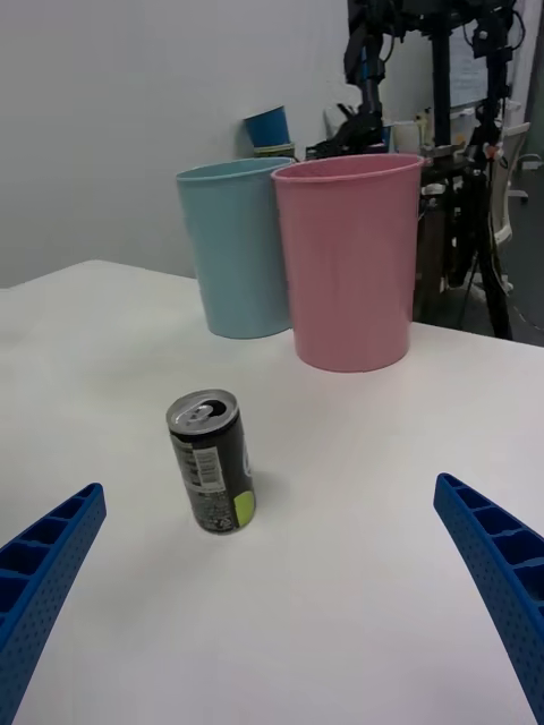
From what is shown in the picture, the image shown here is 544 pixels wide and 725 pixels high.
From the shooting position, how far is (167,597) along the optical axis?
307mm

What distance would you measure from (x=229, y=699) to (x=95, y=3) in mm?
1902

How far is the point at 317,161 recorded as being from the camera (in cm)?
54.7

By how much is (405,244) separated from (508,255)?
10.852 feet

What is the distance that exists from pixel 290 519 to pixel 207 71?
2.016 metres

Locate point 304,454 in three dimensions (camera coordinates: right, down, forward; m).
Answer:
(0.034, 0.083, 0.417)

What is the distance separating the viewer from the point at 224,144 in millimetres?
1998

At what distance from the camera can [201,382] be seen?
55.1 centimetres

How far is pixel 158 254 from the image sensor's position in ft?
6.163

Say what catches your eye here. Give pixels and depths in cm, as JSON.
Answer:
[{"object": "small silver-grey aluminum can", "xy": [213, 460], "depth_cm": 31.1}, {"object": "pink bin", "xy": [348, 261], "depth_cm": 46.1}, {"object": "light blue bin", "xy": [237, 246], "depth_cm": 57.0}]

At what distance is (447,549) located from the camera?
1.031 ft

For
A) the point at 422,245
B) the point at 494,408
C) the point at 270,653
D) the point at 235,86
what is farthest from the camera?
the point at 235,86

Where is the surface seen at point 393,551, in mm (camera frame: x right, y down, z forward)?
(91, 133, 318)

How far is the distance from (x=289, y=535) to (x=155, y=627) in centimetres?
11.2

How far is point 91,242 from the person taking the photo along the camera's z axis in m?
1.638

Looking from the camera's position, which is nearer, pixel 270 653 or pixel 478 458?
pixel 270 653

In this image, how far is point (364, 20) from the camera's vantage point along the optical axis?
2.348 feet

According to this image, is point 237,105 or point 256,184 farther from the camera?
point 237,105
